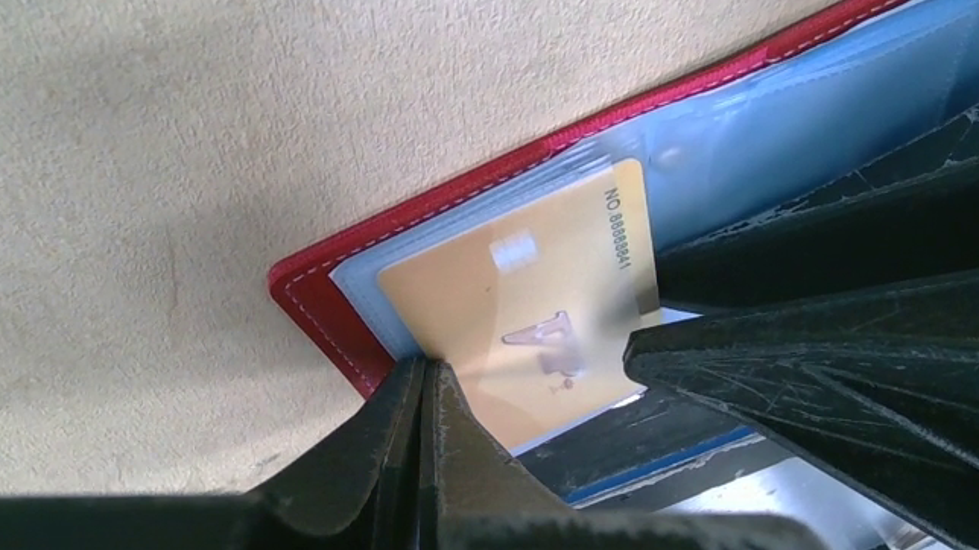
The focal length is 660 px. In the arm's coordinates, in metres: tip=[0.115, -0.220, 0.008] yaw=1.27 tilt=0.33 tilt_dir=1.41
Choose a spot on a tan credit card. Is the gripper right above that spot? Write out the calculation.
Tan credit card: at (523, 300)
Where the gripper would land: (416, 348)
Error right in the image ≈ 0.022 m
Error up in the image ≈ 0.015 m
Image right, in the arm's axes = (cos(yaw), sin(yaw)) = (cos(1.27), sin(1.27)) = (0.296, 0.955)
Image up, in the arm's axes = (-sin(yaw), cos(yaw)) = (-0.955, 0.296)
Move = error right × image right + error up × image up = 0.022 × (0.296, 0.955) + 0.015 × (-0.955, 0.296) = (-0.008, 0.025) m
Goal = tip + move = (0.115, -0.220) + (-0.008, 0.025) = (0.107, -0.195) m
Length of the move = √((-0.008)² + 0.025²) = 0.026 m
Lined up (within 0.02 m)? 0.026 ≥ 0.02, so no
